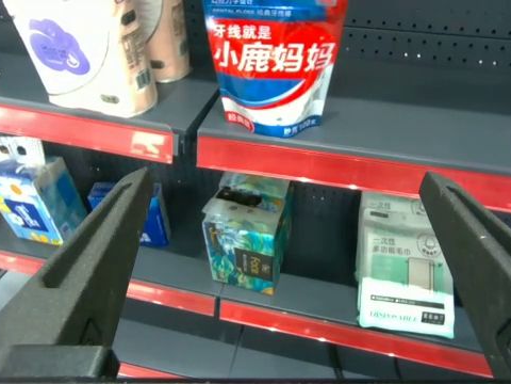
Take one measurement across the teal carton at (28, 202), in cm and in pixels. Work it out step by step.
Actual size: about 15.8 cm
Opposite edges: (3, 215), (72, 181)
Size in pixels = sqrt((72 - 3)^2 + (215 - 181)^2) = 77 px
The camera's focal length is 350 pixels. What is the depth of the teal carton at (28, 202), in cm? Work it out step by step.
Distance from the camera = focal length * actual size / size in pixels = 350 * 15.8 / 77 = 71.8 cm
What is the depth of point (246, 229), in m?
0.593
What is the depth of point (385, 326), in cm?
64.3
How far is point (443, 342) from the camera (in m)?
0.646
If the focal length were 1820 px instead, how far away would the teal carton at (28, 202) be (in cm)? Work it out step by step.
Distance from the camera = focal length * actual size / size in pixels = 1820 * 15.8 / 77 = 373.5 cm
